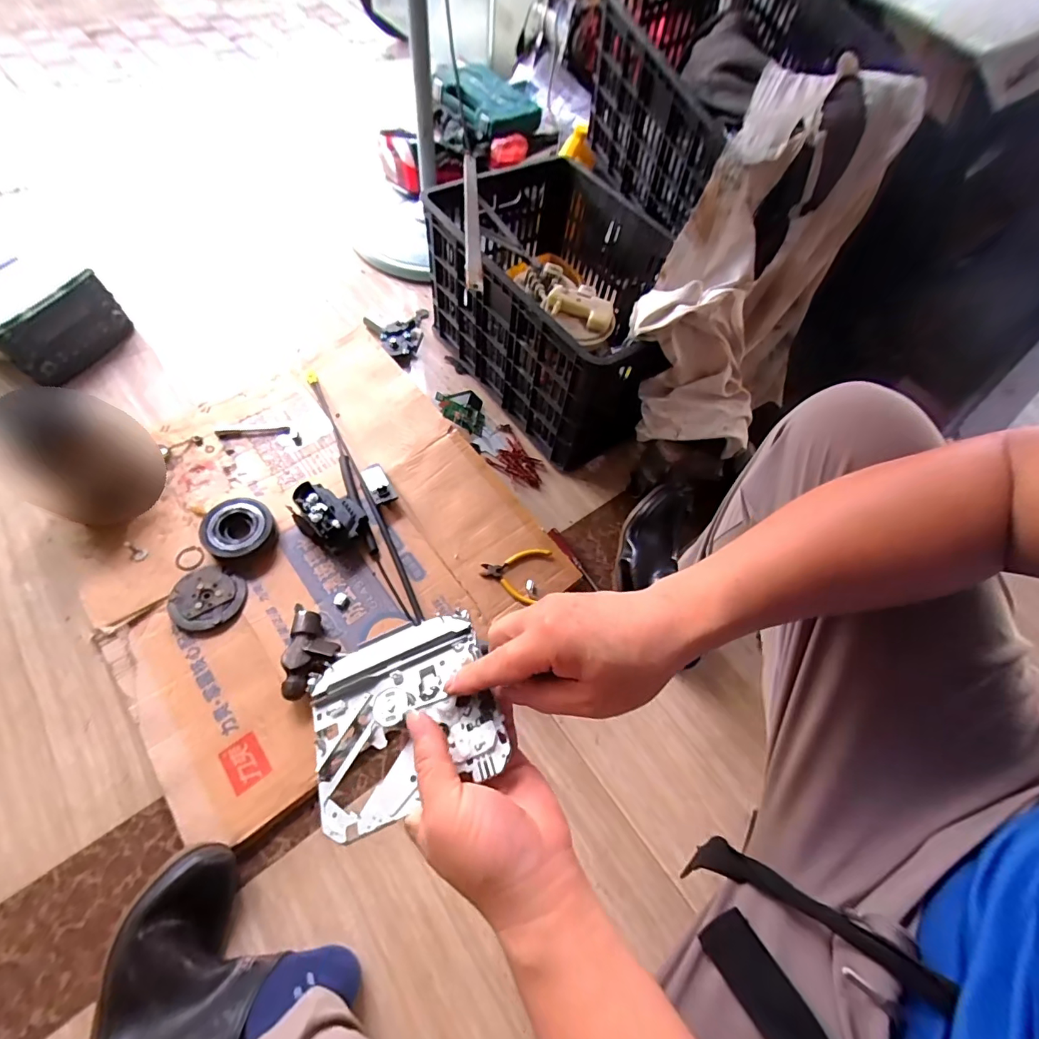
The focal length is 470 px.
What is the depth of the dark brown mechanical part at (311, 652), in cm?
67.4
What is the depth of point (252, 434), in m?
0.85
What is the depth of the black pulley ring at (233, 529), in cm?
75.2
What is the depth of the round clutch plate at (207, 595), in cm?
70.8
